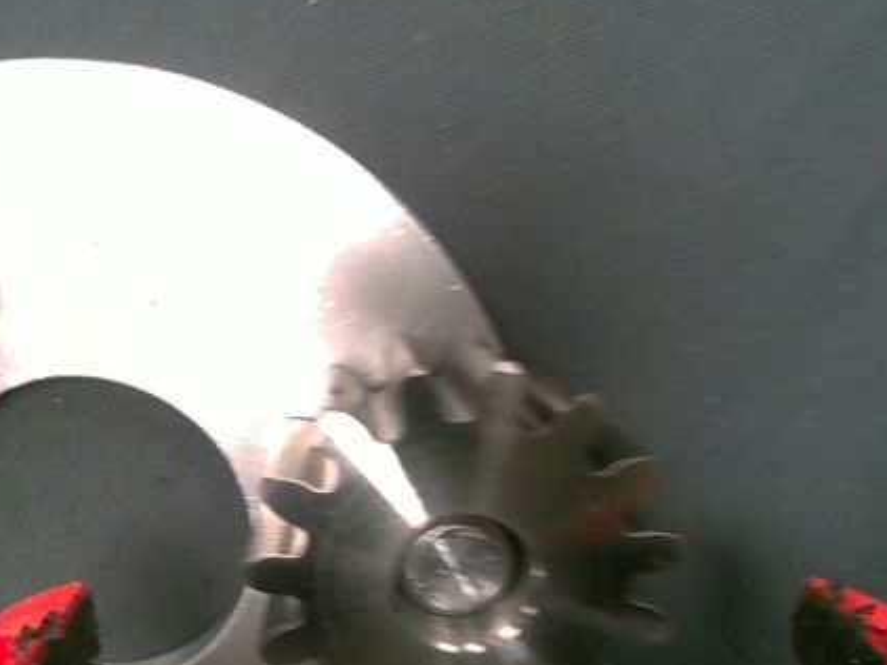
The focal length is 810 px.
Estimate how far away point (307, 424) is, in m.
0.118
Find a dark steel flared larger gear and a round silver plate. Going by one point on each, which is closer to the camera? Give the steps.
Dark steel flared larger gear: at (455, 588), depth ≈ 9.2 cm
Round silver plate: at (183, 247), depth ≈ 11.5 cm
Depths: 9.2 < 11.5
Closer to the camera: dark steel flared larger gear
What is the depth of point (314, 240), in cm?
11.6
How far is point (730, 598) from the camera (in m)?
0.135
